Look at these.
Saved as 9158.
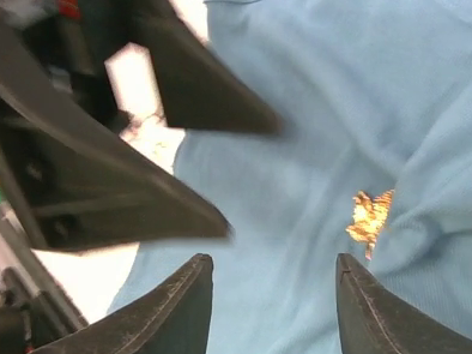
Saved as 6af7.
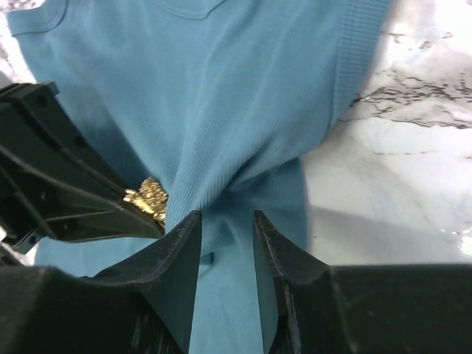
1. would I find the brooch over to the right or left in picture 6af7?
left
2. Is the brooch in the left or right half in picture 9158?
right
